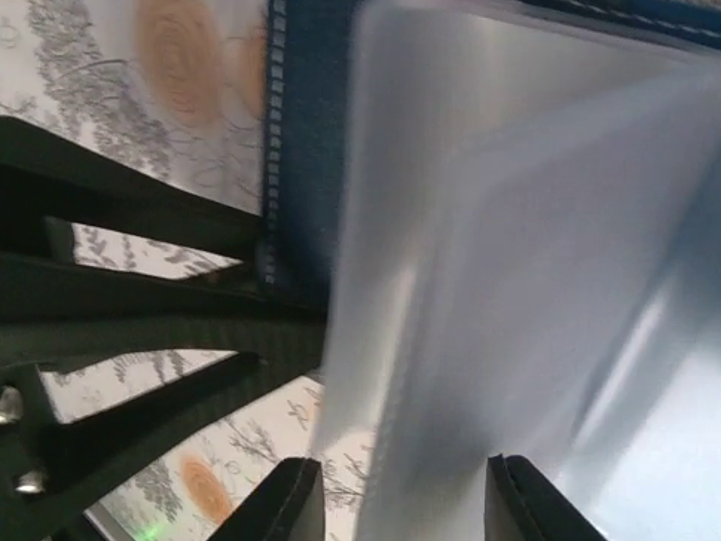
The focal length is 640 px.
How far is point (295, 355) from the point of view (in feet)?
0.465

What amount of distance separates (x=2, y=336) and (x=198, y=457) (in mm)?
189

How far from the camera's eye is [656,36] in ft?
0.308

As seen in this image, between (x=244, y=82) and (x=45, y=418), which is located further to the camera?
(x=244, y=82)

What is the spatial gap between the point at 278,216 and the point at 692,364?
0.088m

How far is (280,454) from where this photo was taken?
0.755ft

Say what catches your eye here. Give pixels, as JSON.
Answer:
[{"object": "clear pocket", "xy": [466, 272]}]

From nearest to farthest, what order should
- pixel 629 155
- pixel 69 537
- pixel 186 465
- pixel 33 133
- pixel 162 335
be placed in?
pixel 629 155, pixel 162 335, pixel 33 133, pixel 186 465, pixel 69 537

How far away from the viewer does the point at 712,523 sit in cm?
11.6

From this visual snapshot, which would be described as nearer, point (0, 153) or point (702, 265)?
point (702, 265)

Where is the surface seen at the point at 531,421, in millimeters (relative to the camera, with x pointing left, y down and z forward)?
(-29, 26, 107)

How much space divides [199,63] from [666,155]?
0.430ft

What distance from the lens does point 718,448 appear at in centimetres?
11.0

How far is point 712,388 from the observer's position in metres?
0.107

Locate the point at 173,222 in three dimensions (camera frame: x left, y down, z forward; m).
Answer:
(0.044, -0.011, 0.153)

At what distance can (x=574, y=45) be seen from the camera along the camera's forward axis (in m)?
0.093

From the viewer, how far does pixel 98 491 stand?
0.451 feet
